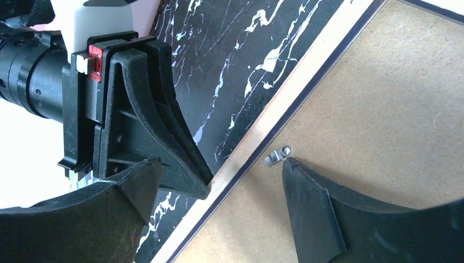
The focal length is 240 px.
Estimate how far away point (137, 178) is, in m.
0.110
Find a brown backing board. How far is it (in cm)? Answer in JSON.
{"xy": [374, 130], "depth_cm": 12.0}
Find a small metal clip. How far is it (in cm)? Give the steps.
Location: (279, 153)
Opposite edges: (264, 163), (290, 148)
Apparent span = √((290 − 264)² + (163 − 148)²) = 30 px
Actual span ≈ 2.2 cm
Distance = focal length × actual span / apparent span = 240 × 2.2 / 30 = 17.6 cm
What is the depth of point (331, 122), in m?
0.136
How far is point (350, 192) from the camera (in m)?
0.087
